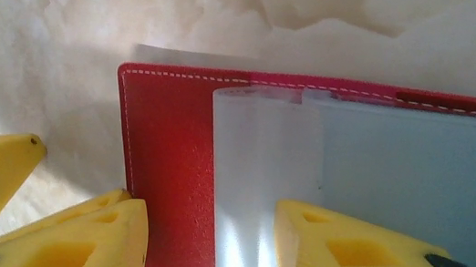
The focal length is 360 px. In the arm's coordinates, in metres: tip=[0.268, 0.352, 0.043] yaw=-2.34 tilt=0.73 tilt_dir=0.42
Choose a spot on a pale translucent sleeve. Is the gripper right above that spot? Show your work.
Pale translucent sleeve: pixel (250, 159)
Where the gripper would land: (275, 172)
Error right in the image: about -0.009 m
Error up in the image: about 0.002 m
Image right, in the arm's axes = (cos(yaw), sin(yaw)) = (cos(-2.34), sin(-2.34)) = (-0.696, -0.718)
Image up, in the arm's axes = (-sin(yaw), cos(yaw)) = (0.718, -0.696)
Move = error right * image right + error up * image up = -0.009 * (-0.696, -0.718) + 0.002 * (0.718, -0.696) = (0.008, 0.005) m
Target = tip + move = (0.268, 0.352) + (0.008, 0.005) = (0.276, 0.357) m
Length of the move = sqrt(0.008^2 + 0.005^2) = 0.009 m
Lined up (within 0.02 m)? 0.009 < 0.02, so yes
